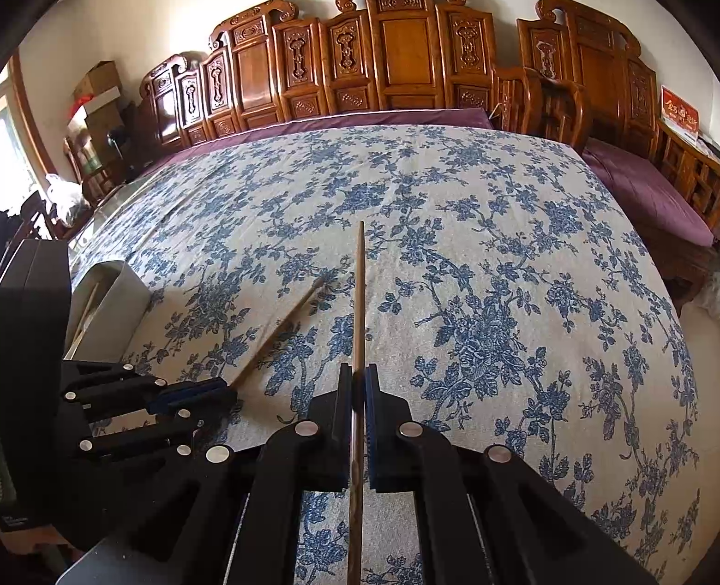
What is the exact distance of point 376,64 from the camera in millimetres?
851

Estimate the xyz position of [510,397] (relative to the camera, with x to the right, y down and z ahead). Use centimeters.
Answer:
(9.1, 6.3, 14.6)

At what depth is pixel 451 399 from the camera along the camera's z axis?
15.3 cm

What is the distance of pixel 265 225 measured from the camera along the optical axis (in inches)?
11.84

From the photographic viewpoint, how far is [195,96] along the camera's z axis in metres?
1.08

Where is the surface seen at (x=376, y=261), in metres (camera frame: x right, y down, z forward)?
(0.014, -0.026, 0.236)

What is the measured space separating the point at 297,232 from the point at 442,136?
318mm

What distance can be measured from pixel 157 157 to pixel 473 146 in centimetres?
191.9

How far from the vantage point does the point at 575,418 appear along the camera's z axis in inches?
4.94

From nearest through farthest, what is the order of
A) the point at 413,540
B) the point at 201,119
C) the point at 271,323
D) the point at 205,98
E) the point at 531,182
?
the point at 413,540 → the point at 271,323 → the point at 531,182 → the point at 205,98 → the point at 201,119

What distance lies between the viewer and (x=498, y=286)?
200 millimetres

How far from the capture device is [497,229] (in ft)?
0.80

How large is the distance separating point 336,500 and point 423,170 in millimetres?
354

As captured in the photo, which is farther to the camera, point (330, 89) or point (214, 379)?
point (330, 89)

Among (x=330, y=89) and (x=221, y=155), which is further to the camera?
(x=330, y=89)

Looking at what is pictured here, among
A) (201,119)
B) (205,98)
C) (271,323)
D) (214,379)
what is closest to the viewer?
(214,379)

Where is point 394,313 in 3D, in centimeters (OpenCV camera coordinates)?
(2.5, 1.5, 19.9)

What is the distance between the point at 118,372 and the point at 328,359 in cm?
14.1

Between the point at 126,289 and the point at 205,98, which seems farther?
the point at 205,98

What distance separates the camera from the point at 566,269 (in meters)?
0.20

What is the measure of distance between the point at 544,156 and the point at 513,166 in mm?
96

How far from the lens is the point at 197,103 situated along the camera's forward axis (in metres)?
1.11

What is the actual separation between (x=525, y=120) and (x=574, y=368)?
0.56m
